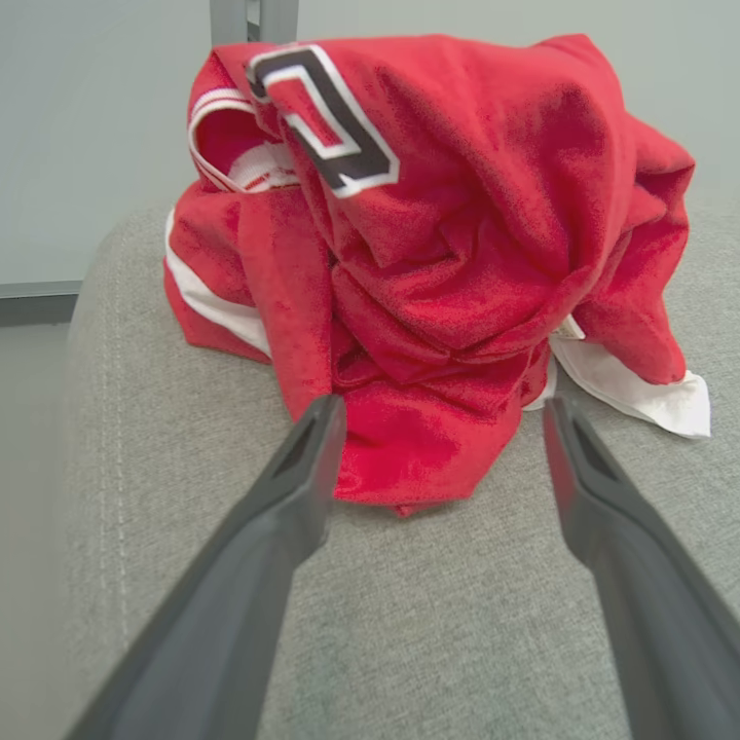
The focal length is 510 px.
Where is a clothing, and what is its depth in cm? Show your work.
Location: (431, 204)
Edges: (429, 37), (429, 504)
Apparent size = 504 − 37 = 467 px
Actual size ≈ 12.5 cm
Depth = focal length × actual size / apparent size = 510 × 12.5 / 467 = 13.7 cm
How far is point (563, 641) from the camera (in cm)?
15.9
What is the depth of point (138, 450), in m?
0.203
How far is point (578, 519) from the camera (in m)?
0.088
